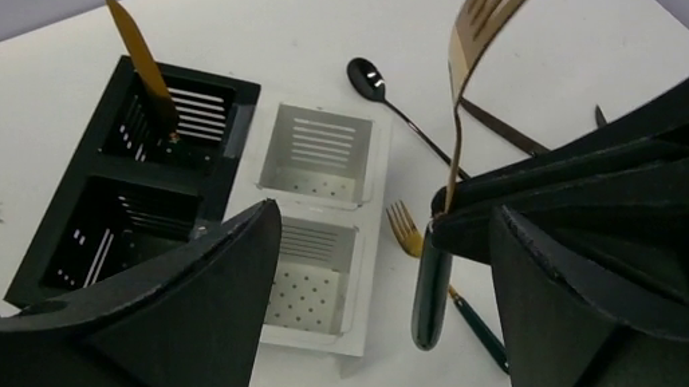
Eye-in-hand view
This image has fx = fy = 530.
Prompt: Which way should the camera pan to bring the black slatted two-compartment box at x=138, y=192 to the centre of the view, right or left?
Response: left

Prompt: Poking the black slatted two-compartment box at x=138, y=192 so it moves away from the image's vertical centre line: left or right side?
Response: right

